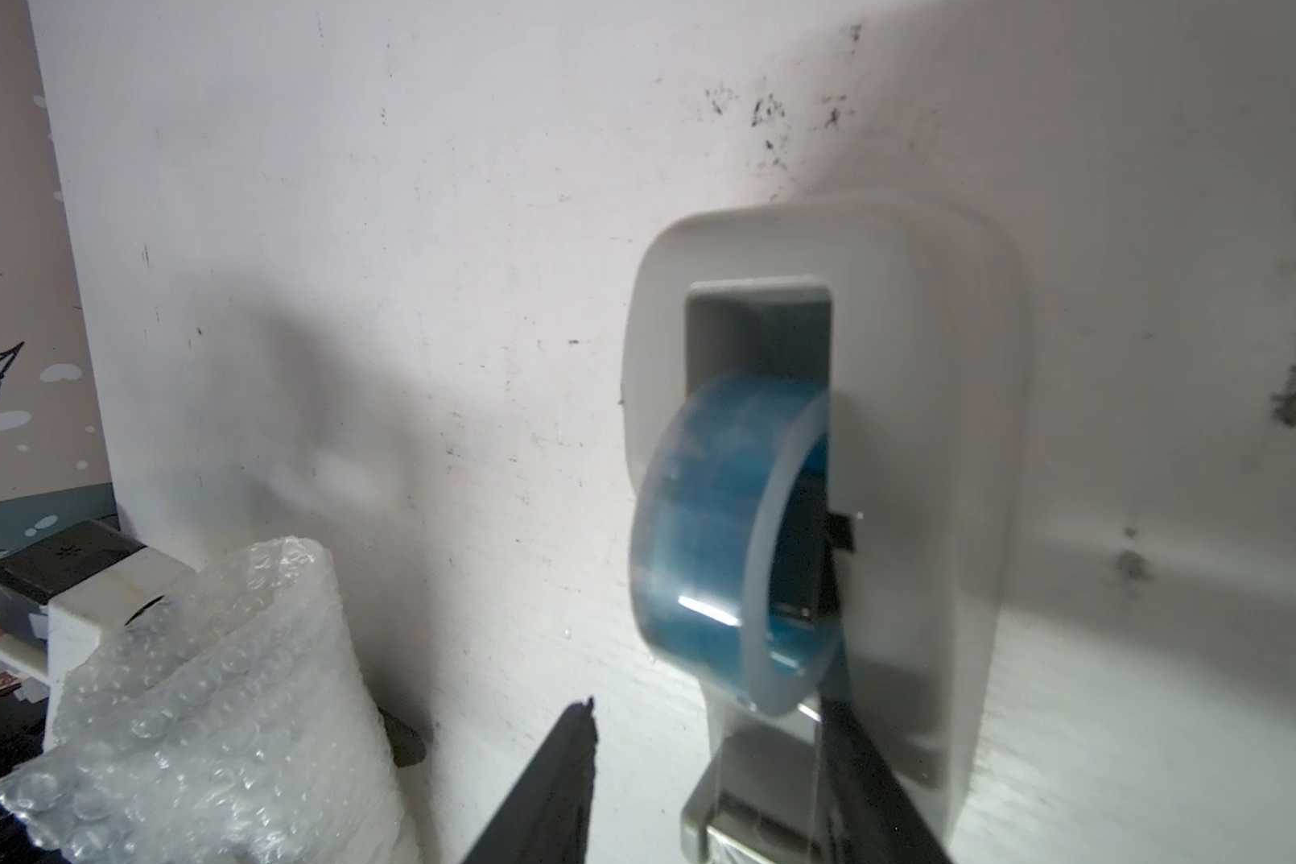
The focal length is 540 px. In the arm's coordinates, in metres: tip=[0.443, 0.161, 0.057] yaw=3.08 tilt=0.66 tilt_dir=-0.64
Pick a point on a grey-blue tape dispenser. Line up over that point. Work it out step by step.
Grey-blue tape dispenser: at (883, 464)
Going straight down, the gripper lands at: (808, 627)
Offset right in the image ≈ 0.029 m
Offset up in the image ≈ 0.049 m
Image right, in the arm's axes = (cos(yaw), sin(yaw)) = (cos(3.08), sin(3.08)) = (-0.998, 0.062)
Image up, in the arm's axes = (-sin(yaw), cos(yaw)) = (-0.062, -0.998)
Move = offset right × image right + offset up × image up = 0.029 × (-0.998, 0.062) + 0.049 × (-0.062, -0.998) = (-0.032, -0.047) m
Target = tip + move = (0.443, 0.161) + (-0.032, -0.047) = (0.411, 0.114) m
Distance to move = √((-0.032)² + (-0.047)²) = 0.057 m
Lined up to begin with (within 0.02 m)? 0.057 ≥ 0.02, so no
